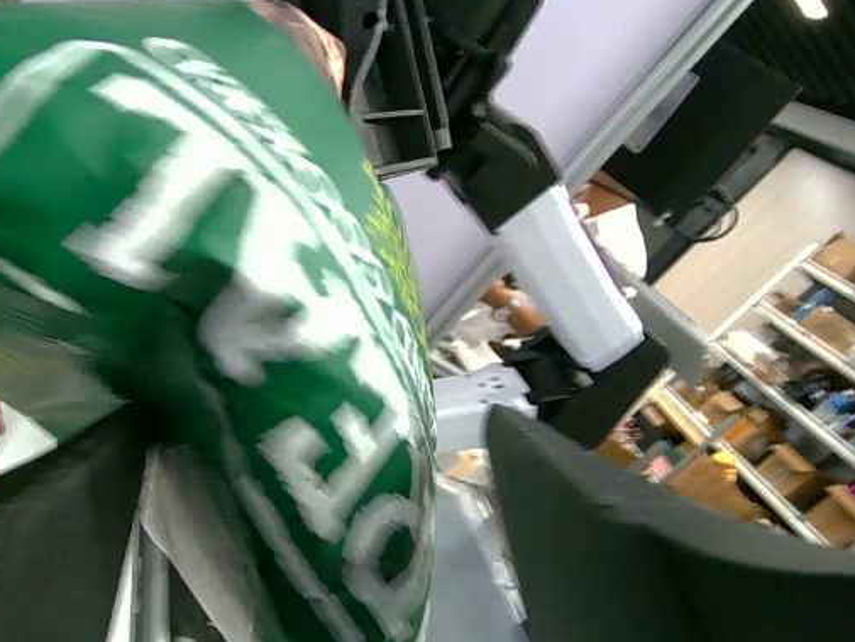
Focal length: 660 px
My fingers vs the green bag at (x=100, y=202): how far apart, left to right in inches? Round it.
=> Best guess: 1 in left.
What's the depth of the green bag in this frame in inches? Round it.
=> 3 in, roughly.
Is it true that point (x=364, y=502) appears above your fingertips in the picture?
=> No.
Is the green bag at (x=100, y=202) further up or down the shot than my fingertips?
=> The green bag at (x=100, y=202) is further up in the shot.
